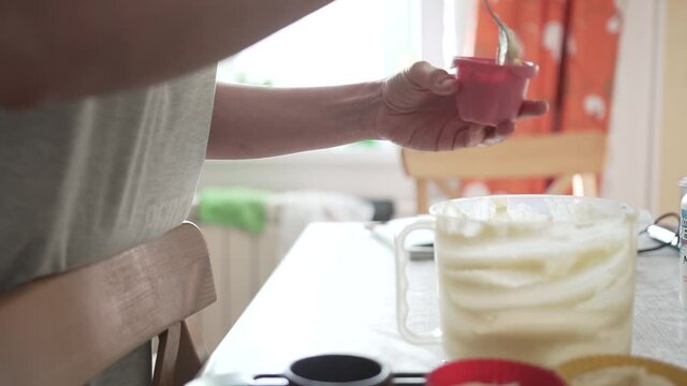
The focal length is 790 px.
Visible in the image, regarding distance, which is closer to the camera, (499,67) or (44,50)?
(44,50)

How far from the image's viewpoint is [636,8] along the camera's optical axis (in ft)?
6.86

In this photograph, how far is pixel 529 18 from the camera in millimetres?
2070

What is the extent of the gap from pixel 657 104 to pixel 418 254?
1282 mm

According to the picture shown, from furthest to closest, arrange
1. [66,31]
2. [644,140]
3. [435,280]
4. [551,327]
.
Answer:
[644,140]
[435,280]
[551,327]
[66,31]

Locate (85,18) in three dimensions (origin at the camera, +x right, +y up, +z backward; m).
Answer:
(-0.15, 0.10, -0.45)

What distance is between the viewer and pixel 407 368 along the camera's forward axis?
0.62 m

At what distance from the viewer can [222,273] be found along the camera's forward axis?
2279 millimetres

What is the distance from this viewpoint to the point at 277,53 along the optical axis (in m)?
2.41

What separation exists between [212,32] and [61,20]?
3.6 inches

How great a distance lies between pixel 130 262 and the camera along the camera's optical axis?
2.29 ft

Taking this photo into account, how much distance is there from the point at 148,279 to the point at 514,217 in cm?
33

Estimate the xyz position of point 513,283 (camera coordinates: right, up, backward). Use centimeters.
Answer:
(11, -6, -53)

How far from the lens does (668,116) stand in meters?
2.07

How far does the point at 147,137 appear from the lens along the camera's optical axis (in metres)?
0.68

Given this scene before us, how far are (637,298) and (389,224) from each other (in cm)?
58

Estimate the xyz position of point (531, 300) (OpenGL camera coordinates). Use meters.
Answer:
(0.13, -0.07, -0.53)

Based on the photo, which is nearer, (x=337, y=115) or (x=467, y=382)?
(x=467, y=382)

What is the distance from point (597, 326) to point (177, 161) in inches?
16.2

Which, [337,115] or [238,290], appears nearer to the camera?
[337,115]

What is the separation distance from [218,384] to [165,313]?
321 mm

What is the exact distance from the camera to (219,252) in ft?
7.45

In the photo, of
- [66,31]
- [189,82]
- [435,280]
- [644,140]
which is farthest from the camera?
[644,140]
